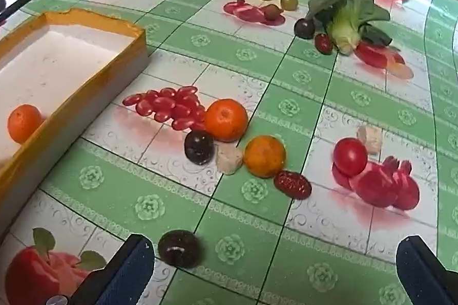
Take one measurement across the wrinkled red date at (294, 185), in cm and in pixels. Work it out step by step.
Physical size ≈ 2.9 cm
Endpoints: (277, 173), (309, 195)
Size in the image = sqrt((309 - 277)^2 + (195 - 173)^2) = 39 px
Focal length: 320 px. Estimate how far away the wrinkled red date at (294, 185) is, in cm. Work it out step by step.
Depth = focal length * physical size / size in the image = 320 * 2.9 / 39 = 23.8 cm
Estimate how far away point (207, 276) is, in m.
0.193
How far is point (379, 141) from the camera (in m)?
0.269
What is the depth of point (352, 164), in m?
0.249
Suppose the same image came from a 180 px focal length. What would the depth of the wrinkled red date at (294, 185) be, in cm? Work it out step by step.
Depth = focal length * physical size / size in the image = 180 * 2.9 / 39 = 13.4 cm
